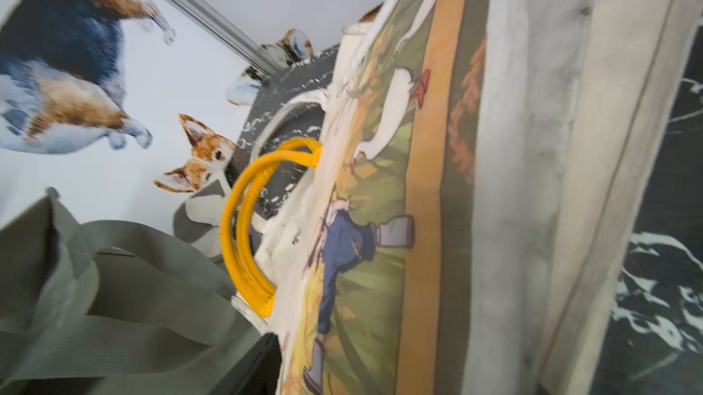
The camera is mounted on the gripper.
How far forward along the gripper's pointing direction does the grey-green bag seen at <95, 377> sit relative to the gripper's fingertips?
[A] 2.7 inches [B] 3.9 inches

[A] 2.7 inches

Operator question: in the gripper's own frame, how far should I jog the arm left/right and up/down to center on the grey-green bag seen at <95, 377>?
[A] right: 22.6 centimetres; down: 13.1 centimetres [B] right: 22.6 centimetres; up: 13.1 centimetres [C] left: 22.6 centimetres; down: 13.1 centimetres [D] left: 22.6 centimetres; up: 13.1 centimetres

[C] left: 22.6 centimetres; down: 13.1 centimetres

